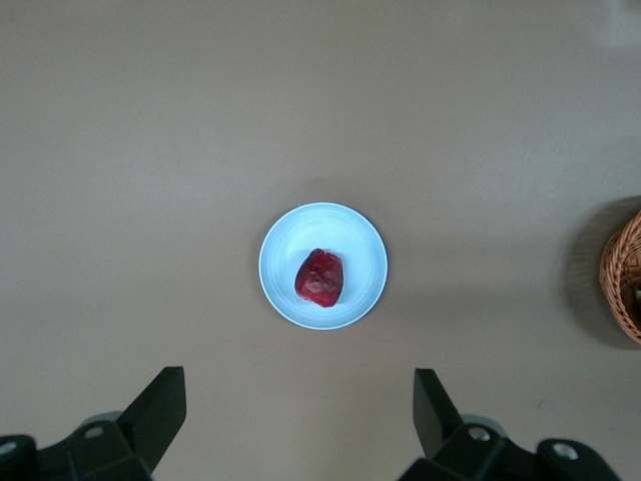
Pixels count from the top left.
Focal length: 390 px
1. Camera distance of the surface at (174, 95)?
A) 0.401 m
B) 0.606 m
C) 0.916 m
B
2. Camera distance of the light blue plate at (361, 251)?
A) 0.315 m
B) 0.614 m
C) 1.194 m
B
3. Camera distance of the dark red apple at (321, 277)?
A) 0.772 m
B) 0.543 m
B
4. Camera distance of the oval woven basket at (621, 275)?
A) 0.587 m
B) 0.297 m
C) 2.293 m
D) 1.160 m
A
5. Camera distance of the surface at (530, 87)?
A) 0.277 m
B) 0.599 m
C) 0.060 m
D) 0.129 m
B
